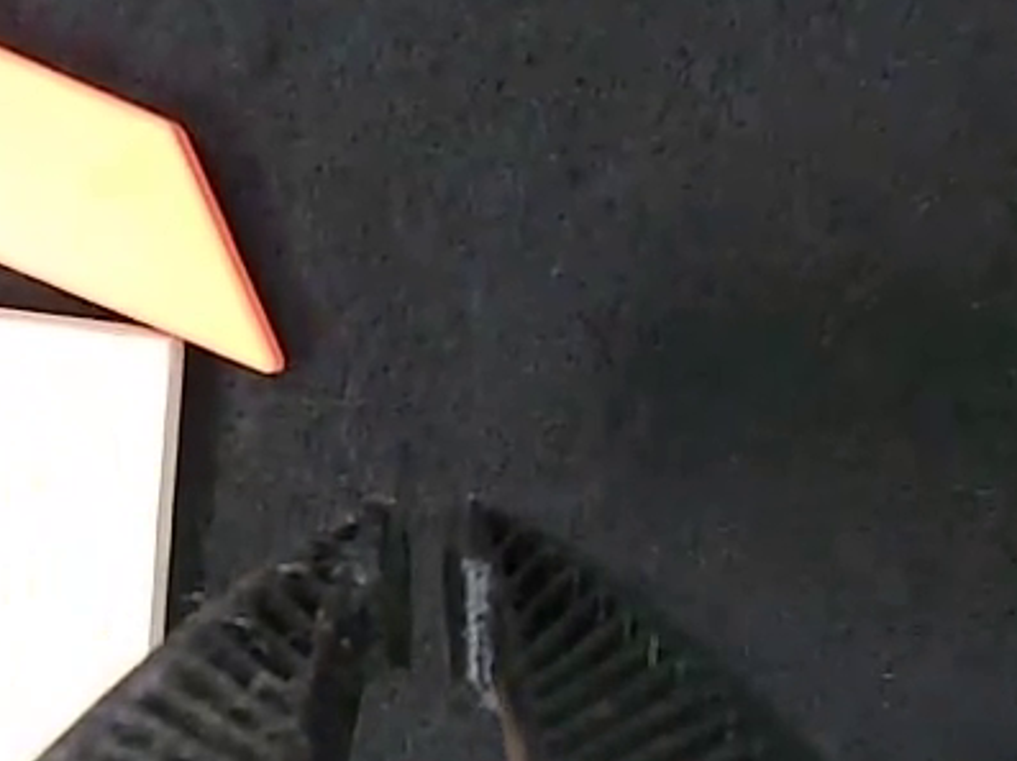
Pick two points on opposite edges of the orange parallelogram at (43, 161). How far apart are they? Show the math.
Real size ≈ 2.8 cm
Opposite edges: (0, 264), (79, 80)
Size in pixels = √((79 − 0)² + (264 − 80)²) = 200 px
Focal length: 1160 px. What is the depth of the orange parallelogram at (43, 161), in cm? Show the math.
Depth = focal length × real size / size in pixels = 1160 × 2.8 / 200 = 16.2 cm
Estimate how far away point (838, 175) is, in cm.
16.1
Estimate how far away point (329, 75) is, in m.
0.156
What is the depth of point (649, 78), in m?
0.158
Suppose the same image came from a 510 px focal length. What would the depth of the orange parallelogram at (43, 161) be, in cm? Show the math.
Depth = focal length × real size / size in pixels = 510 × 2.8 / 200 = 7.1 cm
